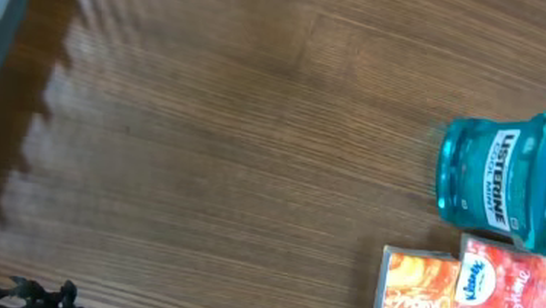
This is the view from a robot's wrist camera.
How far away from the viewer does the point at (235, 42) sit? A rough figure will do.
Maybe 33 cm.

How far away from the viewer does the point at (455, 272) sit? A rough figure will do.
Maybe 31 cm.

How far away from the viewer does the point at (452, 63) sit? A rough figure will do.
Maybe 34 cm.

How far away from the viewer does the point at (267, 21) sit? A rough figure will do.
Maybe 33 cm.

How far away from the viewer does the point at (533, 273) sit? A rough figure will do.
Maybe 30 cm.

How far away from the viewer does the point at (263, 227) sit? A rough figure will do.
Maybe 34 cm.

